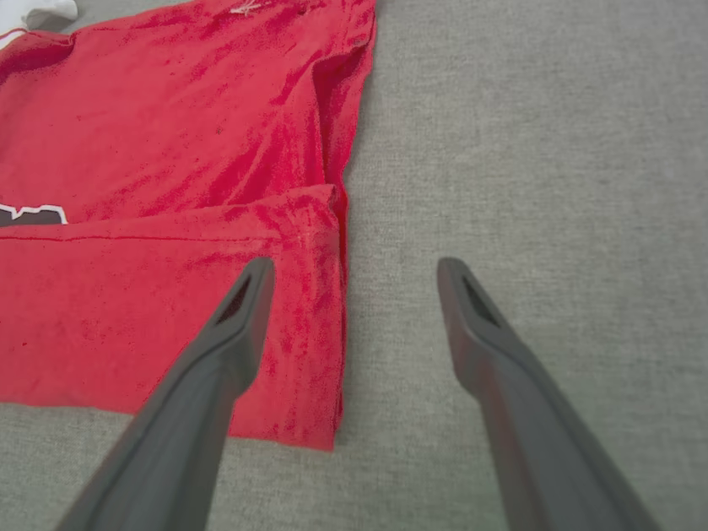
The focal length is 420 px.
(1) Which object lies further away from the lens, pixel (566, 78) or pixel (328, 295)?
Solution: pixel (566, 78)
(2) What's the range from the camera to pixel (168, 223)?
Solution: about 18 centimetres
(3) does pixel (455, 399) exceed 7 centimetres in distance from the camera
(Y/N)
Solution: Y
(4) For the log: distance between pixel (328, 295) and pixel (333, 223)?
Solution: about 3 centimetres
